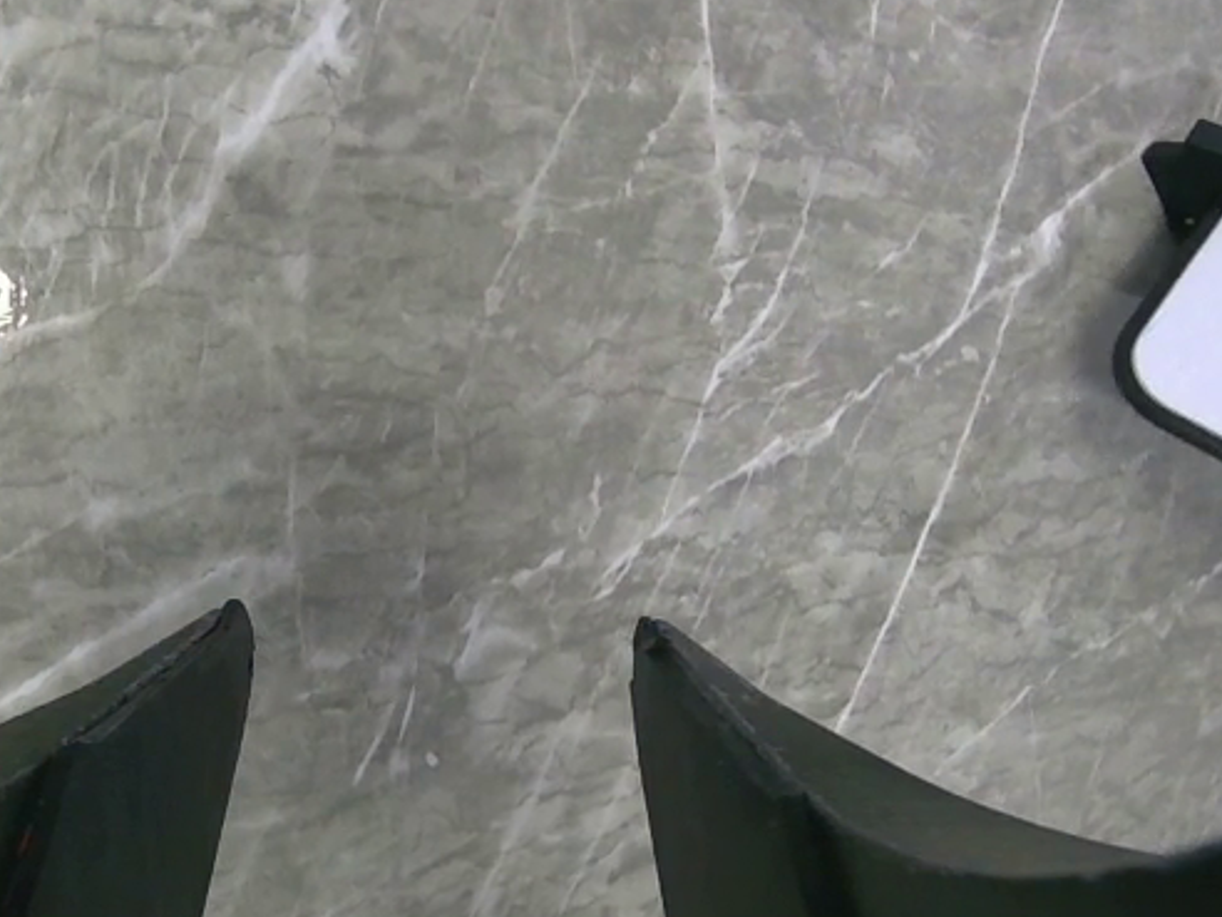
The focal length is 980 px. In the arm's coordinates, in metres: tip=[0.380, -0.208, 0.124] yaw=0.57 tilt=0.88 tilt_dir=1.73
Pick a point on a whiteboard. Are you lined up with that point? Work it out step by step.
Whiteboard: pixel (1205, 349)
Where the gripper would land if it went straight down: (271, 554)
Gap right in the picture ≈ 0.309 m
Gap up in the picture ≈ 0.062 m
Picture right, in the arm's axes = (cos(yaw), sin(yaw)) = (cos(0.57), sin(0.57)) = (0.842, 0.540)
Picture up, in the arm's axes = (-sin(yaw), cos(yaw)) = (-0.540, 0.842)
Move = gap right * picture right + gap up * picture up = 0.309 * (0.842, 0.540) + 0.062 * (-0.540, 0.842) = (0.227, 0.219) m
Goal = tip + move = (0.380, -0.208) + (0.227, 0.219) = (0.607, 0.011) m
Distance to move = sqrt(0.227^2 + 0.219^2) = 0.315 m
Lined up (within 0.02 m)? 0.315 >= 0.02, so no
